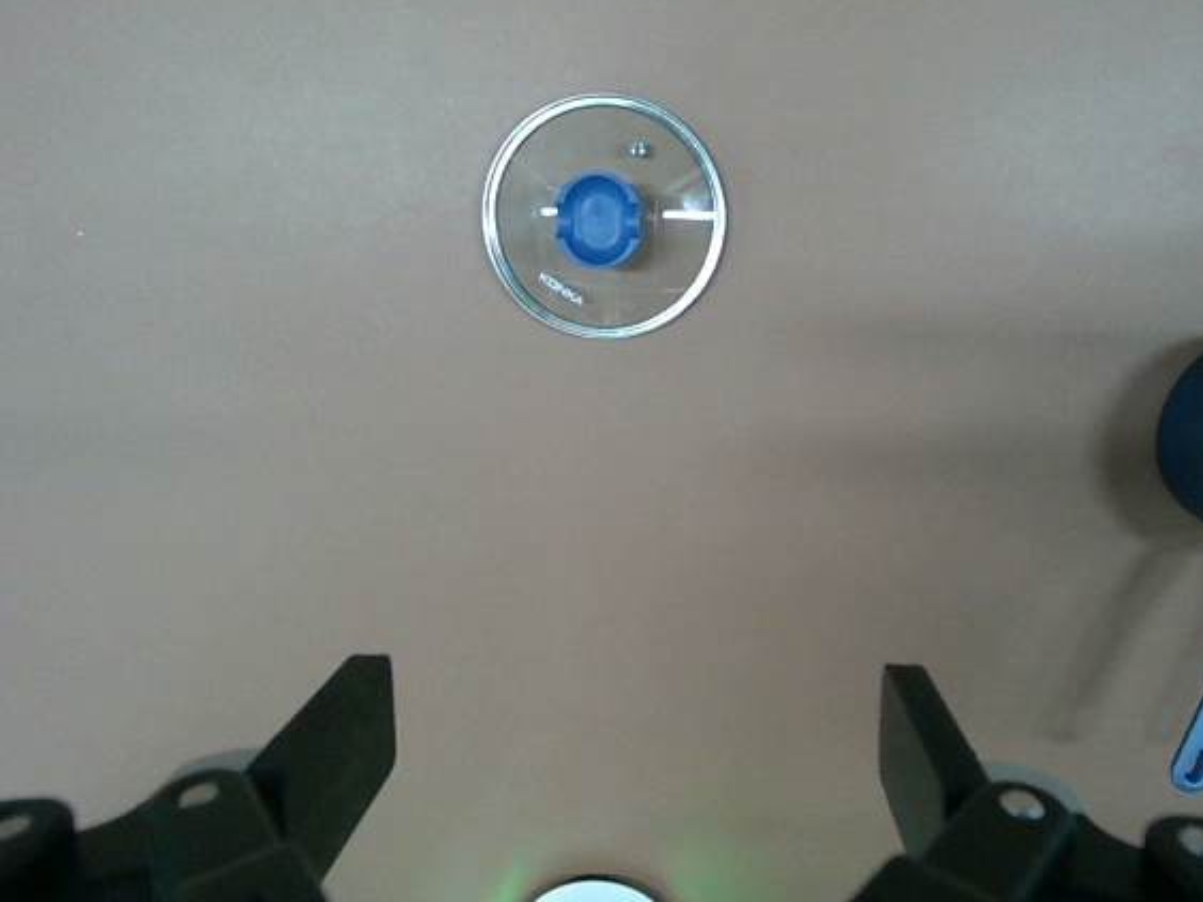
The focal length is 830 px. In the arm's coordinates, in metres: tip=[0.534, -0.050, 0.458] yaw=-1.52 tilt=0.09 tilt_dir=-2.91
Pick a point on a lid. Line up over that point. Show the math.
Lid: pixel (605, 206)
Spot straight below the gripper: (667, 375)
Gap right in the picture ≈ -0.036 m
Gap up in the picture ≈ 0.120 m
Picture right, in the arm's axes = (cos(yaw), sin(yaw)) = (cos(-1.52), sin(-1.52)) = (0.051, -0.999)
Picture up, in the arm's axes = (-sin(yaw), cos(yaw)) = (0.999, 0.051)
Move = gap right × picture right + gap up × picture up = -0.036 × (0.051, -0.999) + 0.120 × (0.999, 0.051) = (0.118, 0.042) m
Target = tip + move = (0.534, -0.050) + (0.118, 0.042) = (0.652, -0.008) m
Distance to move = √(0.118² + 0.042²) = 0.125 m
Lined up before the move (within 0.02 m)? 0.125 ≥ 0.02, so no
